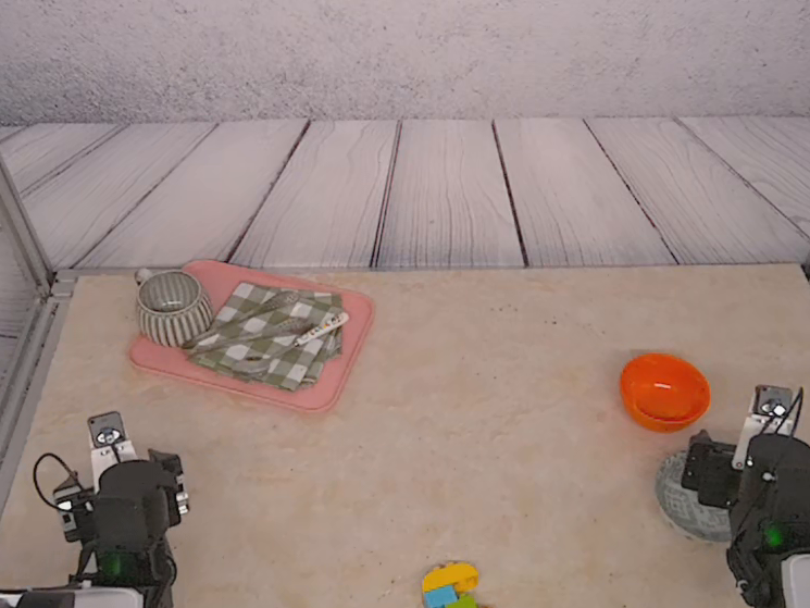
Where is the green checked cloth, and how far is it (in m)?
(288, 338), 1.131 m
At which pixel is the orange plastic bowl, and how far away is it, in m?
(665, 393), 1.058 m
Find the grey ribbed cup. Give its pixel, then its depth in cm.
(175, 310), 109.1 cm
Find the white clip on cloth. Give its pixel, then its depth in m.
(333, 321), 1.144 m
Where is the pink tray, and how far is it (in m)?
(295, 342), 1.129 m
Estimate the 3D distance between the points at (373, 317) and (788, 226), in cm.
63.3
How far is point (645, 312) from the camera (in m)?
1.195
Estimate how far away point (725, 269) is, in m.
1.256
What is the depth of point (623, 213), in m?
1.202
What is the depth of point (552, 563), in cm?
93.7
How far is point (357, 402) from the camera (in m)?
1.089
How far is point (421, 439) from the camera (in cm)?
104.6
